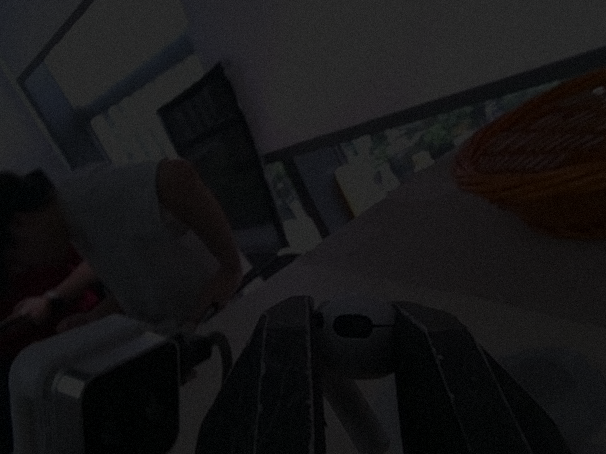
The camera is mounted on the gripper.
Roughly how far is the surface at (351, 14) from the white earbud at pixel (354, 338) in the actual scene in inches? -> 40.4 in.
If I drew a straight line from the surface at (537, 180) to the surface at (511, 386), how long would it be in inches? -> 13.2 in.
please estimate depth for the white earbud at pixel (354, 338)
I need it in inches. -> 3.6 in.
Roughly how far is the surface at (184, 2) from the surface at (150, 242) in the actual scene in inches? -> 27.0 in.
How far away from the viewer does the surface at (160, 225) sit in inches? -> 39.1 in.
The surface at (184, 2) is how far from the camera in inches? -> 54.6 in.
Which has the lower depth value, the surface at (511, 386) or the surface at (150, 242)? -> The surface at (511, 386).
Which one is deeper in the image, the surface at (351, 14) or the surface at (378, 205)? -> The surface at (351, 14).
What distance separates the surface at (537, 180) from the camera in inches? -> 14.7 in.
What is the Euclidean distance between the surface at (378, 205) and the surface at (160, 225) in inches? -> 16.9 in.
